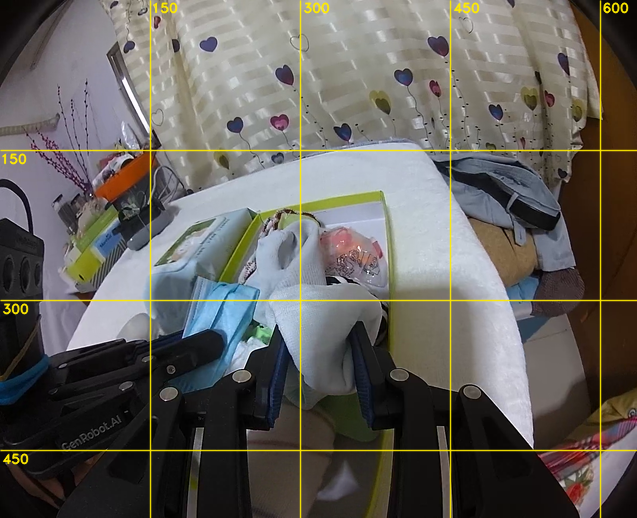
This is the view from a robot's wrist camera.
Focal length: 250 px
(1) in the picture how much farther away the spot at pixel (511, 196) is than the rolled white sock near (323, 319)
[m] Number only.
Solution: 0.255
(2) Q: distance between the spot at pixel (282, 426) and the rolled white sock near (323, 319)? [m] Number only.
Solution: 0.055
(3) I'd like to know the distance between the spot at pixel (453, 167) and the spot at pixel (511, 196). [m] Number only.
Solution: 0.168
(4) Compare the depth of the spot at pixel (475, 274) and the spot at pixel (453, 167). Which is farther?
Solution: spot at pixel (453, 167)
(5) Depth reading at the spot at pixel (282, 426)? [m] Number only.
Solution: 0.096
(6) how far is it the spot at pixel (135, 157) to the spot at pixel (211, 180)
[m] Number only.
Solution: 0.378
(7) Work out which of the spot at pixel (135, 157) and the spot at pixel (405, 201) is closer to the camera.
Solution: spot at pixel (405, 201)
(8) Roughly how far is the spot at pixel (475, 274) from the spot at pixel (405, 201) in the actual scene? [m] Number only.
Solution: 0.131
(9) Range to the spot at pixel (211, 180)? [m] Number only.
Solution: 0.656
